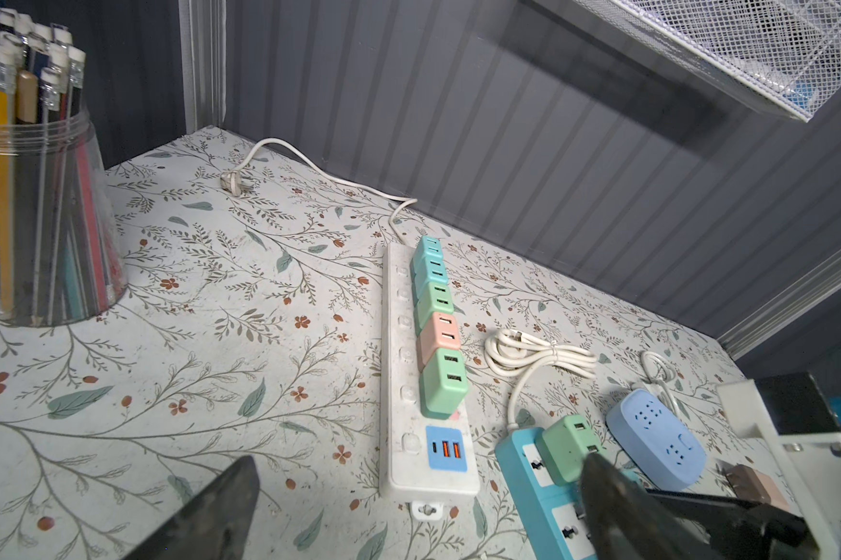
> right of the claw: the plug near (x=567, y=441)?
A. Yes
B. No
A.
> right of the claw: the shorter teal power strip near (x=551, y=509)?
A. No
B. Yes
B.
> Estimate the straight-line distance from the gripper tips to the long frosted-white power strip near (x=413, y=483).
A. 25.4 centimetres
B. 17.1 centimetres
B.
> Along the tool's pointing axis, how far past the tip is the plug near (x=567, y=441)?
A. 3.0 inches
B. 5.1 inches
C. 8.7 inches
B.
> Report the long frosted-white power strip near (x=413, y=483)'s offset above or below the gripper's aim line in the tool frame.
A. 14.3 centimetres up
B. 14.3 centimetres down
B.
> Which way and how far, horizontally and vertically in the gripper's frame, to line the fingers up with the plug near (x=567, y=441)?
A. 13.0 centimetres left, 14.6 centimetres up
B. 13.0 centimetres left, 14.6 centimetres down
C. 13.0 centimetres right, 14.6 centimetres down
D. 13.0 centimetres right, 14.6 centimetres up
C.
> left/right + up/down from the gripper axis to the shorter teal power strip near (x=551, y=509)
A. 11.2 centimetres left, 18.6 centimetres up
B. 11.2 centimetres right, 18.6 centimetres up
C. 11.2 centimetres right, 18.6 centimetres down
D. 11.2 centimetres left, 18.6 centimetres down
C.
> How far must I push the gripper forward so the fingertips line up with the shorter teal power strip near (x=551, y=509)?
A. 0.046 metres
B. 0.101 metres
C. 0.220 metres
B.
